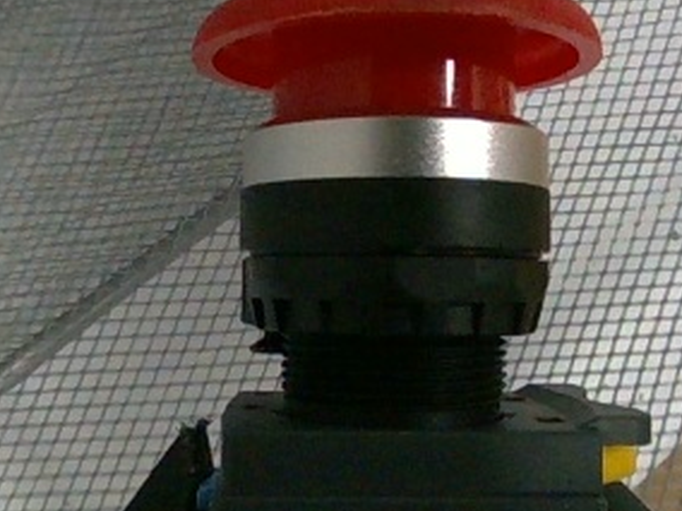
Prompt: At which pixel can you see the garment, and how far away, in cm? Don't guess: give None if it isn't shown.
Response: None

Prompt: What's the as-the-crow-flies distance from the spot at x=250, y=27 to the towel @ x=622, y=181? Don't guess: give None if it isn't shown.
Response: None

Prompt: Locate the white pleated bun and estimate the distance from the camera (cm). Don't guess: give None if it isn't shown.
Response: None

